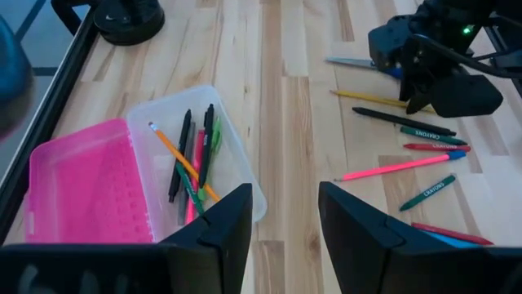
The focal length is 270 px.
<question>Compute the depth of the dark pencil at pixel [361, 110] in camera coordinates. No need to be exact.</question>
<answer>40 centimetres</answer>
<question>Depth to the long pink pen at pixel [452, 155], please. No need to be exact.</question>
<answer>35 centimetres</answer>
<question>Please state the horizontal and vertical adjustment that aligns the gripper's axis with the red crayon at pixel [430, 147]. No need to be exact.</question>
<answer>right: 22 centimetres; down: 7 centimetres</answer>
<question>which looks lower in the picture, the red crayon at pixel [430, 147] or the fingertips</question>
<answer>the fingertips</answer>
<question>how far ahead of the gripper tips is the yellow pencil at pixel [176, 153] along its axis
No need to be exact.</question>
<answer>24 centimetres</answer>
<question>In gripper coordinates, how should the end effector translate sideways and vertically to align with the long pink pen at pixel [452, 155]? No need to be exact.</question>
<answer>right: 24 centimetres; down: 7 centimetres</answer>
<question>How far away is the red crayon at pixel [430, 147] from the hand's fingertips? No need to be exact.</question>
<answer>34 centimetres</answer>
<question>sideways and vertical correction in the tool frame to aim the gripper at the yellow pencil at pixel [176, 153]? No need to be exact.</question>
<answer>left: 13 centimetres; down: 7 centimetres</answer>
